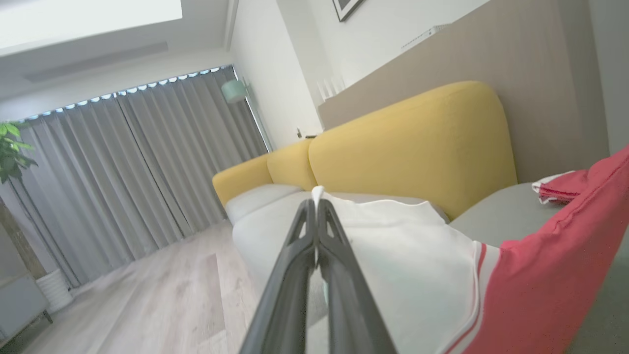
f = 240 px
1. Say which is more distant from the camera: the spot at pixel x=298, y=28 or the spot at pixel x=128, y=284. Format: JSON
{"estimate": "spot at pixel x=128, y=284"}
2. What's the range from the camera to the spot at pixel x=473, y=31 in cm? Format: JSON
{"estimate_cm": 80}
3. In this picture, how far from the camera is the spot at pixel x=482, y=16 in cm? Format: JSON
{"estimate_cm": 76}
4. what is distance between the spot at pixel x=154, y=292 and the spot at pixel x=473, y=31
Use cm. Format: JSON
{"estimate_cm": 240}
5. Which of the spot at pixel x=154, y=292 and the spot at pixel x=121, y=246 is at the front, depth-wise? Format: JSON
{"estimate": "spot at pixel x=154, y=292"}
